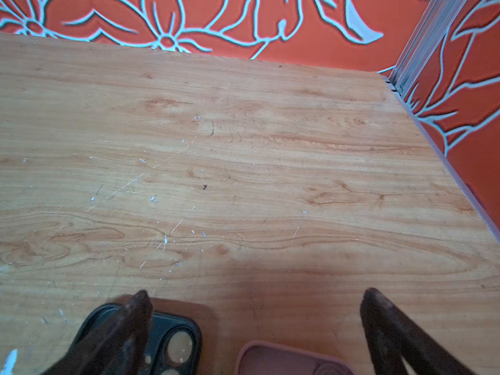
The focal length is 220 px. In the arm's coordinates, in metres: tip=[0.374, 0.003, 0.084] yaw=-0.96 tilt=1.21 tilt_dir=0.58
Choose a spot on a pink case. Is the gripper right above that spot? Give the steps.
Pink case: pixel (289, 361)
Spot straight below the gripper: (250, 332)
Offset right in the image: about 0.025 m
Offset up in the image: about -0.014 m
Image right, in the arm's axes = (cos(yaw), sin(yaw)) = (cos(-0.96), sin(-0.96)) = (0.574, -0.819)
Image up, in the arm's axes = (-sin(yaw), cos(yaw)) = (0.819, 0.574)
Move = offset right * image right + offset up * image up = 0.025 * (0.574, -0.819) + (-0.014) * (0.819, 0.574) = (0.003, -0.029) m
Target = tip + move = (0.374, 0.003) + (0.003, -0.029) = (0.377, -0.026) m
Distance to move = sqrt(0.003^2 + (-0.029)^2) = 0.029 m
Lined up (within 0.02 m)? 0.029 >= 0.02, so no
